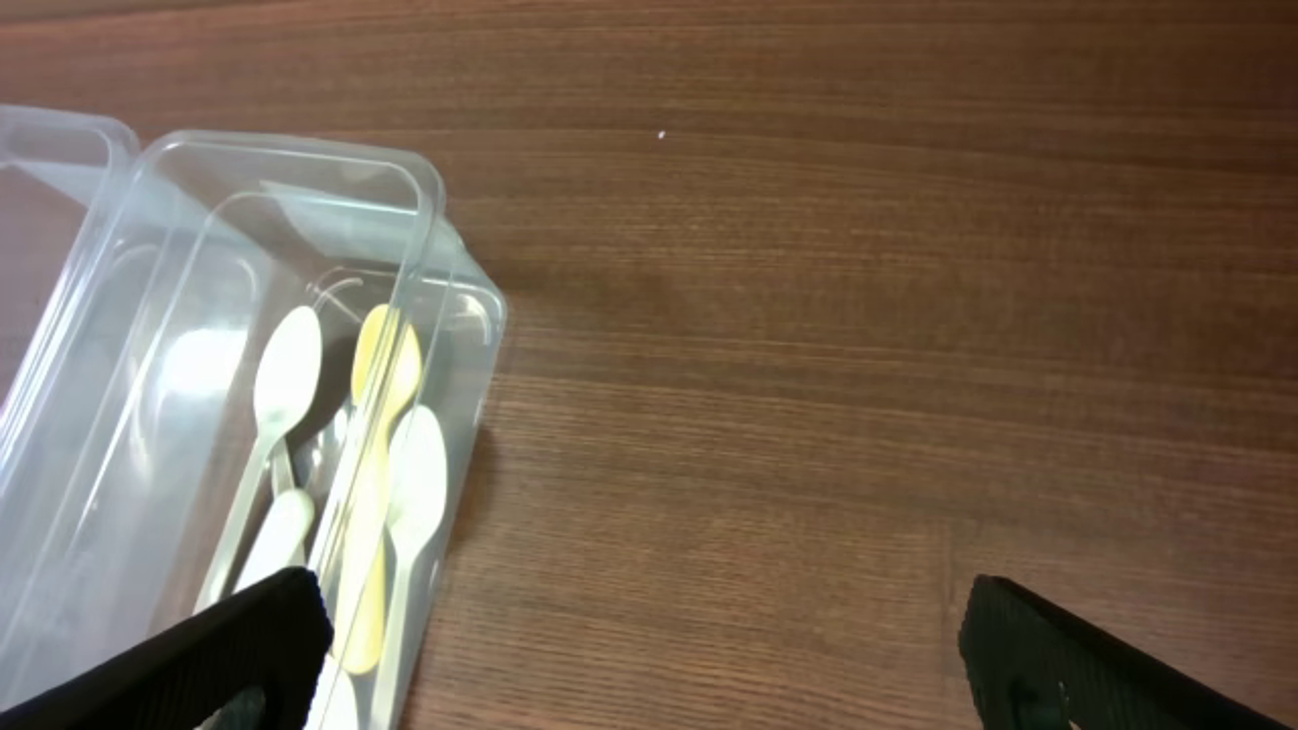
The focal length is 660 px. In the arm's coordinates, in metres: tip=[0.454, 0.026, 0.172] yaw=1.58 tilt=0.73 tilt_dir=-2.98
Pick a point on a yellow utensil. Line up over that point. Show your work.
Yellow utensil: at (362, 578)
Going straight down, the gripper lands at: (704, 577)
Gap right in the image ≈ -0.145 m
Gap up in the image ≈ -0.004 m
Image right, in the arm's axes = (cos(yaw), sin(yaw)) = (cos(1.58), sin(1.58)) = (-0.009, 1.000)
Image up, in the arm's axes = (-sin(yaw), cos(yaw)) = (-1.000, -0.009)
Move = gap right · image right + gap up · image up = -0.145 · (-0.009, 1.000) + (-0.004) · (-1.000, -0.009) = (0.005, -0.145) m
Goal = tip + move = (0.454, 0.026) + (0.005, -0.145) = (0.459, -0.119) m
Length of the move = √(0.005² + (-0.145)²) = 0.145 m
Already lined up (within 0.02 m)? 0.145 ≥ 0.02, so no
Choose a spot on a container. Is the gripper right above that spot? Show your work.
Container: at (236, 226)
Going straight down, the gripper lands at: (704, 577)
Gap right in the image ≈ -0.203 m
Gap up in the image ≈ 0.146 m
Image right, in the arm's axes = (cos(yaw), sin(yaw)) = (cos(1.58), sin(1.58)) = (-0.009, 1.000)
Image up, in the arm's axes = (-sin(yaw), cos(yaw)) = (-1.000, -0.009)
Move = gap right · image right + gap up · image up = -0.203 · (-0.009, 1.000) + 0.146 · (-1.000, -0.009) = (-0.144, -0.204) m
Goal = tip + move = (0.454, 0.026) + (-0.144, -0.204) = (0.310, -0.178) m
Length of the move = √((-0.144)² + (-0.204)²) = 0.250 m
Lined up (within 0.02 m)? 0.250 ≥ 0.02, so no
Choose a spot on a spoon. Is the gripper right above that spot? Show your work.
Spoon: at (291, 357)
Going straight down, the gripper lands at: (704, 577)
Gap right in the image ≈ -0.188 m
Gap up in the image ≈ 0.094 m
Image right, in the arm's axes = (cos(yaw), sin(yaw)) = (cos(1.58), sin(1.58)) = (-0.009, 1.000)
Image up, in the arm's axes = (-sin(yaw), cos(yaw)) = (-1.000, -0.009)
Move = gap right · image right + gap up · image up = -0.188 · (-0.009, 1.000) + 0.094 · (-1.000, -0.009) = (-0.092, -0.189) m
Goal = tip + move = (0.454, 0.026) + (-0.092, -0.189) = (0.362, -0.163) m
Length of the move = √((-0.092)² + (-0.189)²) = 0.210 m
Lined up (within 0.02 m)? 0.210 ≥ 0.02, so no
